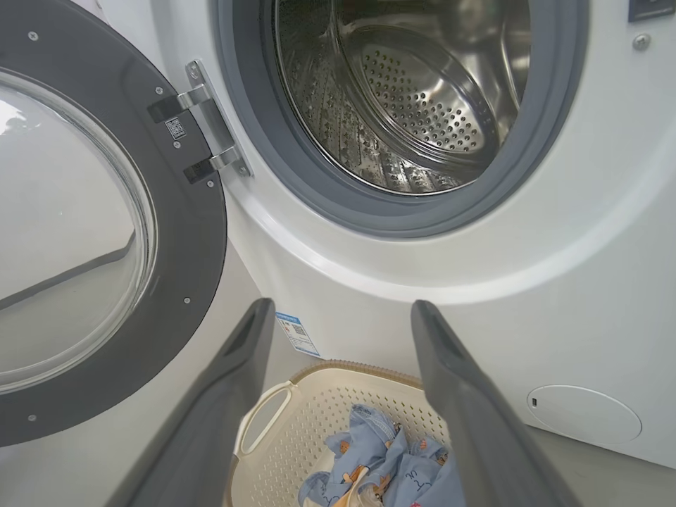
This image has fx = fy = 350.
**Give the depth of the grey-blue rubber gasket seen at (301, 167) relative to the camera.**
39 cm, roughly.

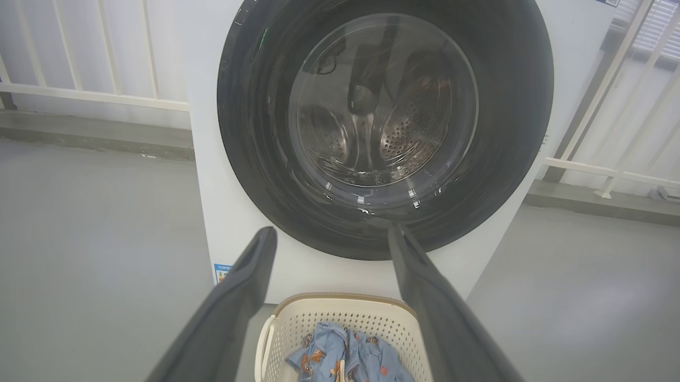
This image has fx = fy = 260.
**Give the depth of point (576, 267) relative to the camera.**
87 cm, roughly.

